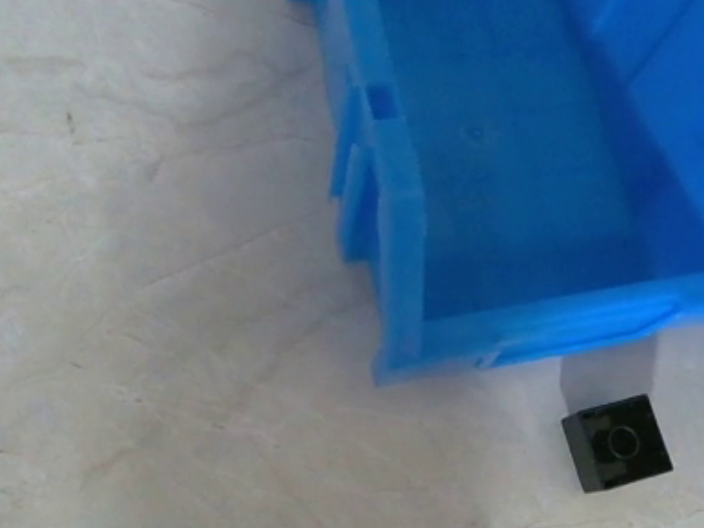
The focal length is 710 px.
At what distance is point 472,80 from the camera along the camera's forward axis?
0.344 meters

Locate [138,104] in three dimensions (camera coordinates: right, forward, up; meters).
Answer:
(-0.094, 0.326, 0.070)

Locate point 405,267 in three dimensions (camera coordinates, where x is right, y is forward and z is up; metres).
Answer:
(0.016, 0.209, -0.001)

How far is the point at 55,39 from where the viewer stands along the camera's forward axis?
1.094 feet

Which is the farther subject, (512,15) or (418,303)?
(512,15)

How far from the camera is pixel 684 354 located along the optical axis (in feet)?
1.013

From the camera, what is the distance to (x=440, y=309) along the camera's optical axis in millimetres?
301

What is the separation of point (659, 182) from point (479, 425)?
0.130m

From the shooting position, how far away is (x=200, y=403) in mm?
281

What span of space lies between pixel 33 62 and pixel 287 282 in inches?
5.92

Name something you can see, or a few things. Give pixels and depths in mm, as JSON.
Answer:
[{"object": "black cube", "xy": [617, 443], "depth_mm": 273}]

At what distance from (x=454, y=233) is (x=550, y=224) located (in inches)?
1.79

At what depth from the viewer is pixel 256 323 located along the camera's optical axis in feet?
0.968

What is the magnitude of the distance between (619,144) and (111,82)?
232 mm

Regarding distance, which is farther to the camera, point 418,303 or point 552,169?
point 552,169

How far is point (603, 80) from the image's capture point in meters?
0.337

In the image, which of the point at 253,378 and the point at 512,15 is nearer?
the point at 253,378

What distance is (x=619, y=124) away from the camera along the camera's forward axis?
0.327 metres
